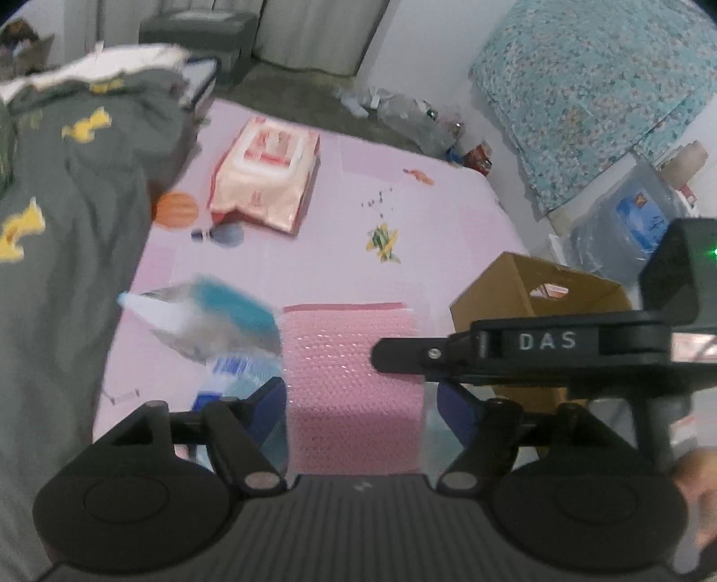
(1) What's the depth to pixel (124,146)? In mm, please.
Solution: 275
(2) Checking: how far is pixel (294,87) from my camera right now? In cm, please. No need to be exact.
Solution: 160
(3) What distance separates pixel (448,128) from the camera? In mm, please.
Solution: 1664
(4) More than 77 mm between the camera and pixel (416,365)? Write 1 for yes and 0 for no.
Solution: 1
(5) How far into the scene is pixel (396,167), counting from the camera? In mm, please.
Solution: 554
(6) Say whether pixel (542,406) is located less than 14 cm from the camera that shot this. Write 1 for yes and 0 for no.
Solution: 0
